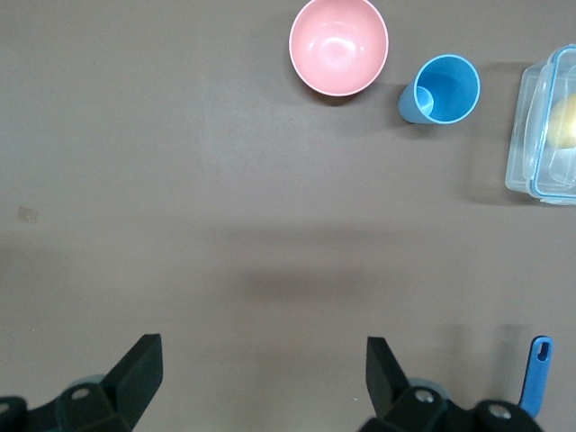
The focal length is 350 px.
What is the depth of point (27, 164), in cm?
53.7
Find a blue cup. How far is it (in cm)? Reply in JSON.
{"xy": [443, 94], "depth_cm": 49.8}
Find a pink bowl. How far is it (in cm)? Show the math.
Location: (338, 36)
Endpoints: (289, 48), (387, 48)
Size in pixels = 387 - 289 = 98 px
Real size: about 13.4 cm
Depth = focal length * real size / size in pixels = 350 * 13.4 / 98 = 47.9 cm
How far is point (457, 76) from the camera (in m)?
0.451
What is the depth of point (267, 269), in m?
0.564
